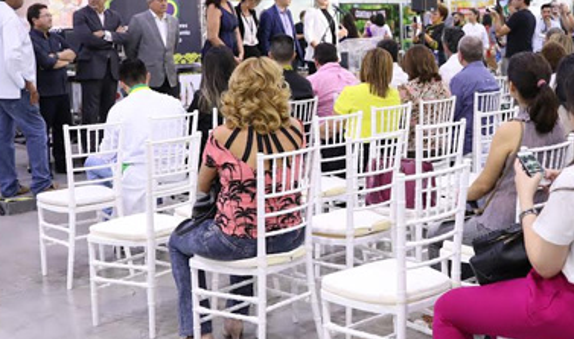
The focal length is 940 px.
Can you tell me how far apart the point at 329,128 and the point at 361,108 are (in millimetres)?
205

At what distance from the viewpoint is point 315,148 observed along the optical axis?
3.78 m

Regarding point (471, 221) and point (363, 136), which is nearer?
point (471, 221)

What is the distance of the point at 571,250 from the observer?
2369 millimetres

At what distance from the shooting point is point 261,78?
3.56m

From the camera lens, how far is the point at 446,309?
2608 mm

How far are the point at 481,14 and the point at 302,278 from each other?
417 inches

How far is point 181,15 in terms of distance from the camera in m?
11.2

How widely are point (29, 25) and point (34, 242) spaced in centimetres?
239

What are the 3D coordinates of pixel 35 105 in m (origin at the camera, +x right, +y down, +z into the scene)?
(-1.78, -0.46, 7.09)

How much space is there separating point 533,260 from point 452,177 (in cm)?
104

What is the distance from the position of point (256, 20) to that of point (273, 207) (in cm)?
576

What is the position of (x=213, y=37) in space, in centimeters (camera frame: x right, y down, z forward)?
(-61, -112, 814)

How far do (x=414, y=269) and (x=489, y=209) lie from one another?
0.42 metres

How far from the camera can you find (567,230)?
229 cm

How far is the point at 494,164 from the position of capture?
336cm

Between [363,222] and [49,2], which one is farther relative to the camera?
[49,2]

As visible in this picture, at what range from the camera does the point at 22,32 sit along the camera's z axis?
6.83 meters

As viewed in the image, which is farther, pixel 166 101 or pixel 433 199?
pixel 166 101

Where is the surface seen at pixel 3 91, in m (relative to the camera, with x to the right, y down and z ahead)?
(-1.94, -0.54, 6.89)

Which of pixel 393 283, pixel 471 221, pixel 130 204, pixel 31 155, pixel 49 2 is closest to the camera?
pixel 393 283

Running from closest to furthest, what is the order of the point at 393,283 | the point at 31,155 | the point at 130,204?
1. the point at 393,283
2. the point at 130,204
3. the point at 31,155

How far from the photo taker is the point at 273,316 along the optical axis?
14.0 feet
